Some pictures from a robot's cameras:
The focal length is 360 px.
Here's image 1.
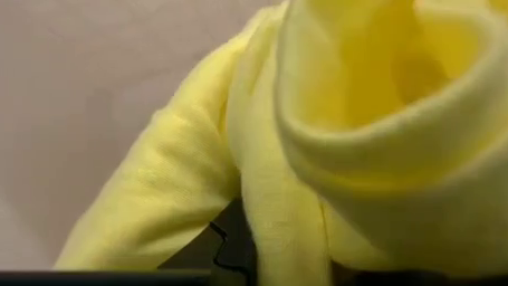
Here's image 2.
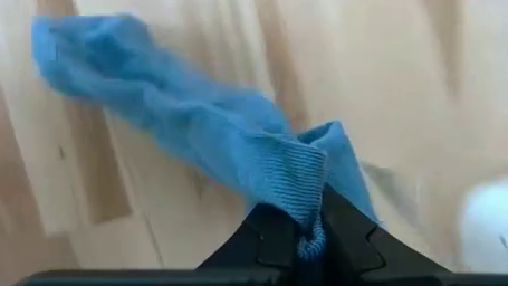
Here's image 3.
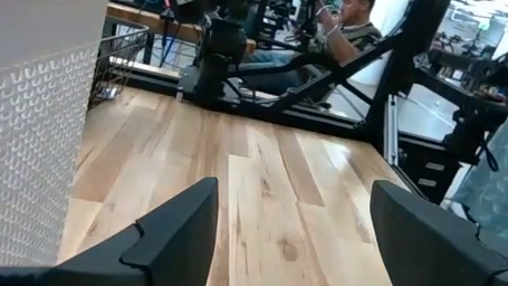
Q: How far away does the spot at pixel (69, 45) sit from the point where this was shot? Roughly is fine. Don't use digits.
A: sixteen centimetres
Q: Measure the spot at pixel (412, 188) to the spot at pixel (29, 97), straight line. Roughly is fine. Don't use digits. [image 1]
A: twenty-five centimetres
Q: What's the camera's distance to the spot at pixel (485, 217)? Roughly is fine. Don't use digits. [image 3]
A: three hundred nineteen centimetres
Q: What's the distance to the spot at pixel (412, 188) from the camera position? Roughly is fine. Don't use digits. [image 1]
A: six centimetres
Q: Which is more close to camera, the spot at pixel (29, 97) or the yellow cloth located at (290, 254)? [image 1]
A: the yellow cloth located at (290, 254)
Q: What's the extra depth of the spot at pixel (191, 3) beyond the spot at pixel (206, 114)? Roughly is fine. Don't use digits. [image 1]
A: fourteen centimetres
